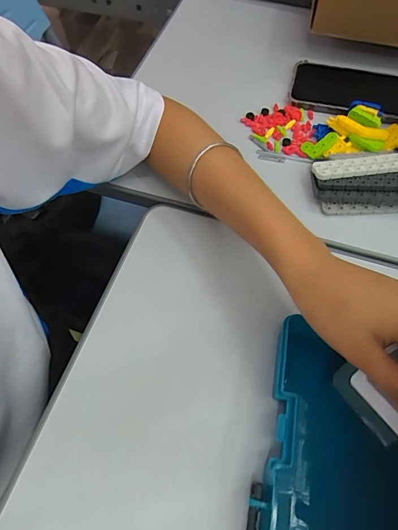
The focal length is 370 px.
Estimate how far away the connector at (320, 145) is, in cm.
41.5
